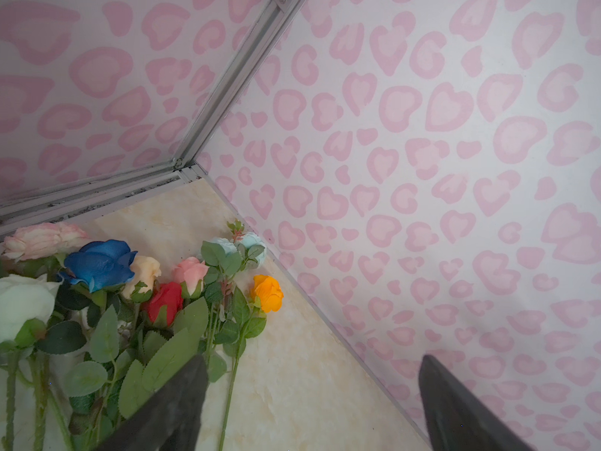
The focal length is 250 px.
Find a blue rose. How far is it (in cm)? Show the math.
Location: (99, 263)
Edge pixels: (93, 242), (105, 287)
Apparent size = √((105 - 93)² + (287 - 242)²) = 47 px
Real size ≈ 4.8 cm
Depth = focal length × real size / apparent size = 250 × 4.8 / 47 = 25.5 cm
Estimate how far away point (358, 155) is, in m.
0.494
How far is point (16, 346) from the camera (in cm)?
22.0
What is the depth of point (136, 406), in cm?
27.7
